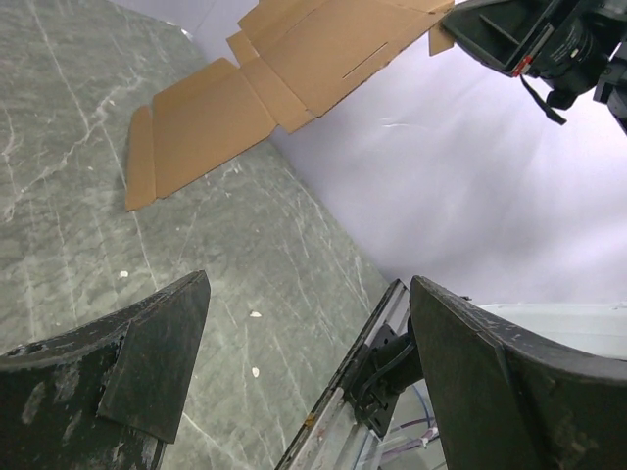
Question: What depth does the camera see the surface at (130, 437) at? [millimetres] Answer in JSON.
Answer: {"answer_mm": 90}

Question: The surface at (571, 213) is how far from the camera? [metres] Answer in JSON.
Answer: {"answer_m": 0.654}

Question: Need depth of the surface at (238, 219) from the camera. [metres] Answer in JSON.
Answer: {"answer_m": 0.534}

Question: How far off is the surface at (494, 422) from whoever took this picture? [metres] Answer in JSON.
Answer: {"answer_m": 0.082}

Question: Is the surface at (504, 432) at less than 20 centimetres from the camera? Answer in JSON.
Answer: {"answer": true}

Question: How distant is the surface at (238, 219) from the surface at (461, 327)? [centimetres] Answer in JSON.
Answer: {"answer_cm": 46.0}

